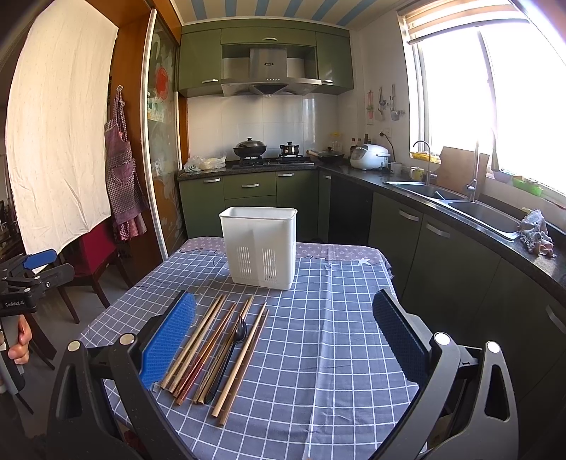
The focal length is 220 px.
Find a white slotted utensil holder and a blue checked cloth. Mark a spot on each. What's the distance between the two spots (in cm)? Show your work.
White slotted utensil holder: pixel (260, 245), depth: about 40.3 cm
Blue checked cloth: pixel (336, 335), depth: about 31.7 cm
Difference across the image: about 19.1 cm
Depth difference = 40.3 - 31.7 = 8.6 cm
Distance = sqrt(difference across the image^2 + depth difference^2) = sqrt(19.1^2 + 8.6^2) = 20.9 cm
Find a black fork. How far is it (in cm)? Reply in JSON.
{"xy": [231, 350], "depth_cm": 29.1}
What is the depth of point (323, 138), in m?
2.301
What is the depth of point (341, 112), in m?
2.139
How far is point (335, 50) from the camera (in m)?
1.579
